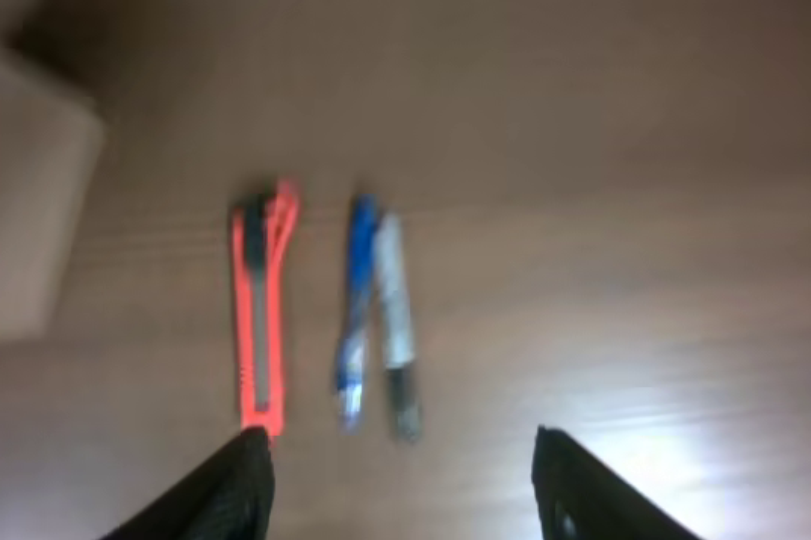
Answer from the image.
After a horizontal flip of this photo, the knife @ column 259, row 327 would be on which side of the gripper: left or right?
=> right
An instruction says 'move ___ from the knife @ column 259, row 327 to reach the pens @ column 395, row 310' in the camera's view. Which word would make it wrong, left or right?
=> left
